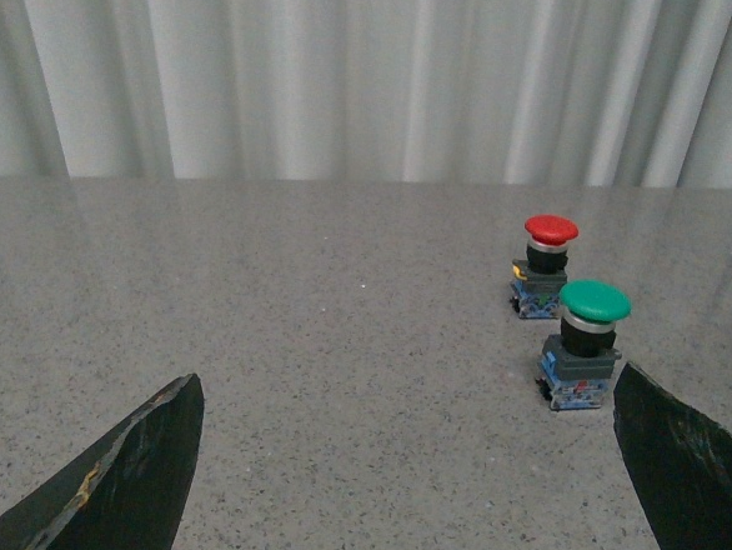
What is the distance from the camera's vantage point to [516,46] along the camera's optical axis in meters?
0.613

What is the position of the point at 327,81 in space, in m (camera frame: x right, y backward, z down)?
(-0.048, -0.623, -0.241)

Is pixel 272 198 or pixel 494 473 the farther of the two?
pixel 272 198

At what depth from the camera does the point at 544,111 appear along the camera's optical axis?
644mm

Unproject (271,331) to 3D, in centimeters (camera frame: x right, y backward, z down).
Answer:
(-7.0, -37.0, 4.2)

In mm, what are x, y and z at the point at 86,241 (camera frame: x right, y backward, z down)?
(-286, -501, -34)

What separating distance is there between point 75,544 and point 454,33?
0.646m

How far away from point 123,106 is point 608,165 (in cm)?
65.7

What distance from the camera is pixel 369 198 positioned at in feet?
2.084

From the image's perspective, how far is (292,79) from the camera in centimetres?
61.0

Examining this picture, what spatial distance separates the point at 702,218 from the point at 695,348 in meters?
0.307

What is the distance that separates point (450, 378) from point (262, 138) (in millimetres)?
463

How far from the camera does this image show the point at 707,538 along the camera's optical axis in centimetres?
7.7

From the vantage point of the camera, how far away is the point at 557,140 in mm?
676

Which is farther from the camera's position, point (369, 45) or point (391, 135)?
point (391, 135)

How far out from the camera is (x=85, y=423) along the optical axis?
0.935 feet

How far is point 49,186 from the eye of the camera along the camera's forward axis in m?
0.648

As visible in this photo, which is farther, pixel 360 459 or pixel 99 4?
pixel 99 4

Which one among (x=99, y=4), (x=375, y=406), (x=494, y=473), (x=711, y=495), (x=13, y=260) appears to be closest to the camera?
(x=711, y=495)

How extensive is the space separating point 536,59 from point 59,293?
1.896ft

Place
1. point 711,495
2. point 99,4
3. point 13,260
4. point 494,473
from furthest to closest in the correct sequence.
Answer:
point 99,4
point 13,260
point 494,473
point 711,495

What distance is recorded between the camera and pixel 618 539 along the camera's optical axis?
0.761 ft

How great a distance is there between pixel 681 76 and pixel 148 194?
2.262 feet
